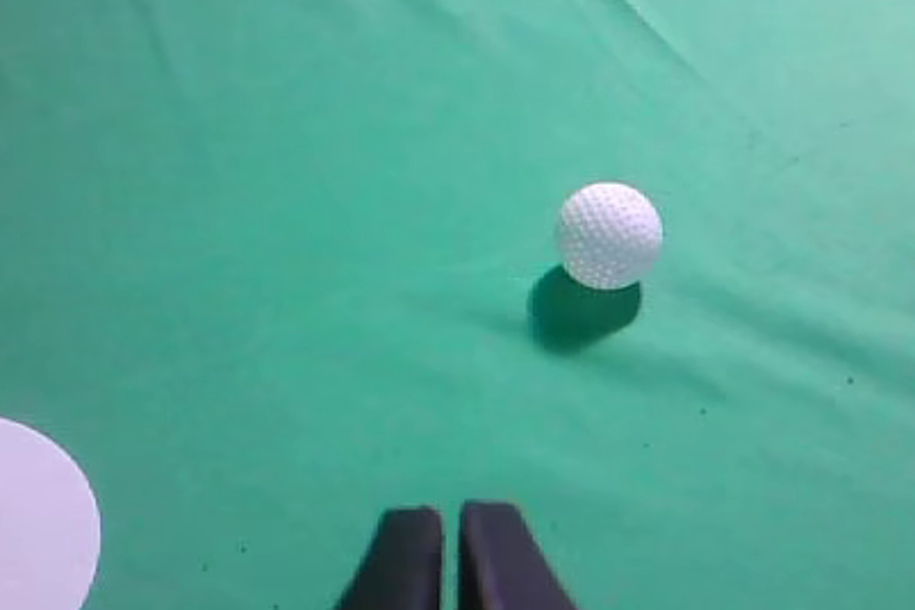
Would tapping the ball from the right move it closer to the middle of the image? yes
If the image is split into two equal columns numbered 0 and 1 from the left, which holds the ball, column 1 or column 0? column 1
